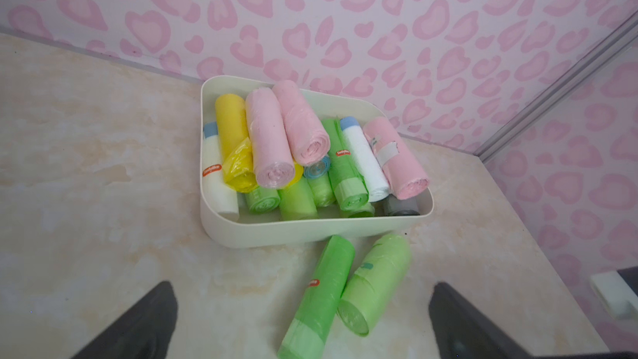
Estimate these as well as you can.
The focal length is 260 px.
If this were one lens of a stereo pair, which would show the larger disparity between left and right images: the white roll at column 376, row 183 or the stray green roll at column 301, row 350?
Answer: the stray green roll
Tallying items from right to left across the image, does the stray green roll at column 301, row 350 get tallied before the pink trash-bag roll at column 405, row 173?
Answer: no
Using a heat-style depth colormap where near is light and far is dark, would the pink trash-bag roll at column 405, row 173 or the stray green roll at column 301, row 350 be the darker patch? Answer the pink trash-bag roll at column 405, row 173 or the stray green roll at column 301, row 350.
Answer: the pink trash-bag roll
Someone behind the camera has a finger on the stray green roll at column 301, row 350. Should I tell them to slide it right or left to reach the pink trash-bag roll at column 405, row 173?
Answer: right
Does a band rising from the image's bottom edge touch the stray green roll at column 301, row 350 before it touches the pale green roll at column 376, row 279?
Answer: yes
